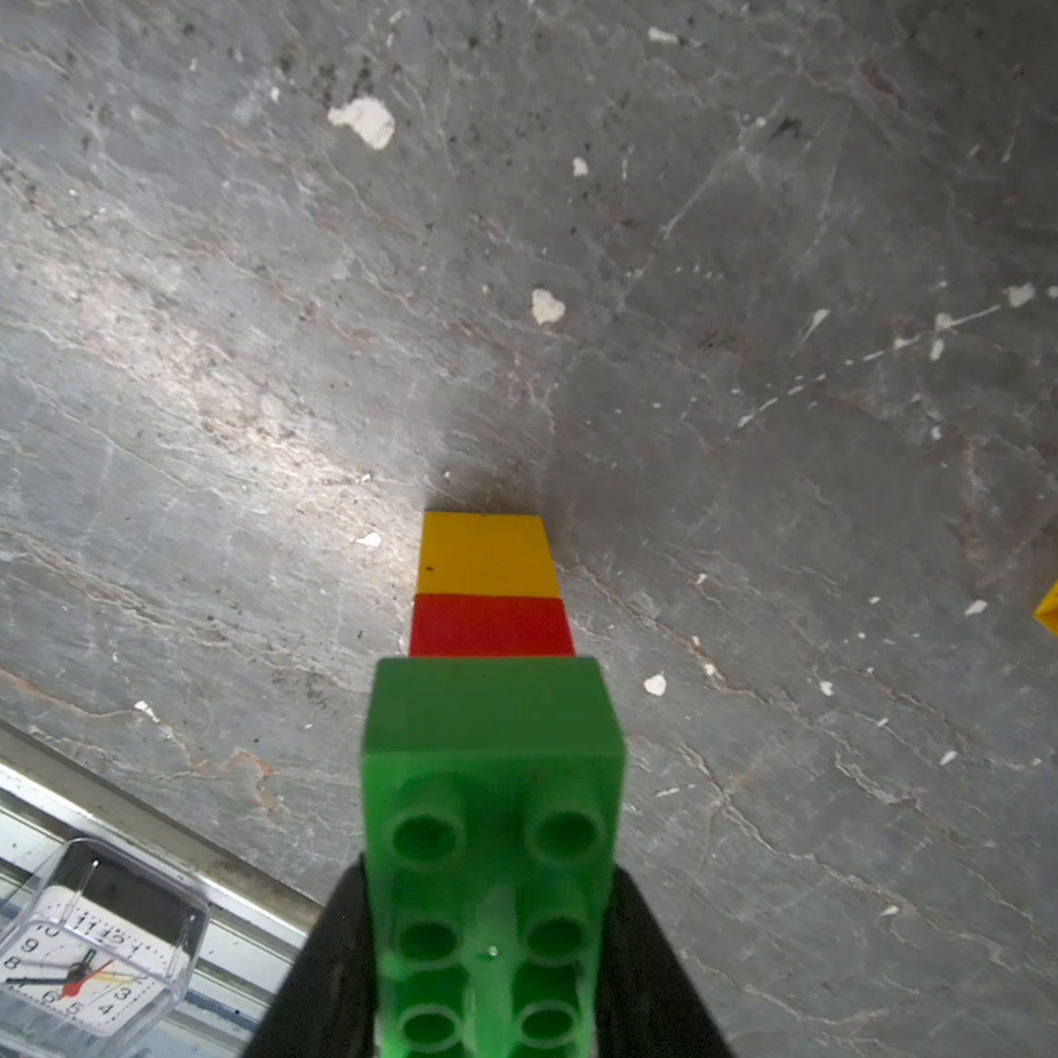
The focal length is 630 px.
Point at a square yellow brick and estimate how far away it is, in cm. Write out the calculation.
Location: (485, 555)
Opposite edges: (421, 552), (551, 557)
Span in pixels = sqrt((551 - 421)^2 + (557 - 552)^2) = 130 px
Actual span ≈ 3.1 cm
Distance from the camera = focal length * actual span / span in pixels = 630 * 3.1 / 130 = 15.0 cm
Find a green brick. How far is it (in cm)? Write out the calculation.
Location: (491, 737)
Opposite edges: (368, 877), (610, 877)
Span in pixels = 610 - 368 = 242 px
Actual span ≈ 3.1 cm
Distance from the camera = focal length * actual span / span in pixels = 630 * 3.1 / 242 = 8.1 cm
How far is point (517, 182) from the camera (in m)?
0.13
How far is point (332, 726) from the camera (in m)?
0.20
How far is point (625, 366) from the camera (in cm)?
15.2
